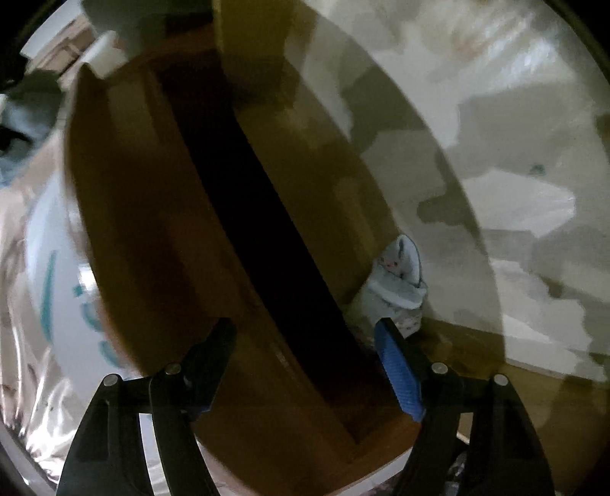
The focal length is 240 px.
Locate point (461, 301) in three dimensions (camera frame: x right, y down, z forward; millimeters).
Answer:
(95, 25, 118)

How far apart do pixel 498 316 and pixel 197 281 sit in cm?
16.8

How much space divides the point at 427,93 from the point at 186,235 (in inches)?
5.68

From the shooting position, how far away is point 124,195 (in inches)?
4.04

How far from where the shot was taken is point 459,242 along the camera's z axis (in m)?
0.104

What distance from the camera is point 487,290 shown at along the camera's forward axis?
0.096 m

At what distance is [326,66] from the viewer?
11.3cm

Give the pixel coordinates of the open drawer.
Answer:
[265, 248]

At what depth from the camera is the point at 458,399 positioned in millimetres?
60

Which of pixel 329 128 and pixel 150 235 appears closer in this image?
pixel 150 235

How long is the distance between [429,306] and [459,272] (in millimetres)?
44

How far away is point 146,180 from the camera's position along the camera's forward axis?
11.2 centimetres

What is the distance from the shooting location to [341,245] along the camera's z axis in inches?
7.76

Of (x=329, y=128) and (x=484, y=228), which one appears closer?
(x=484, y=228)

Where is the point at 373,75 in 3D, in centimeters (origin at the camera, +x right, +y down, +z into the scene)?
(3.6, -9.7, 9.2)

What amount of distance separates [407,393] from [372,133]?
13.6 centimetres

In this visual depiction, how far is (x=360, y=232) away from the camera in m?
0.185

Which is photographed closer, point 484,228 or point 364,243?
point 484,228
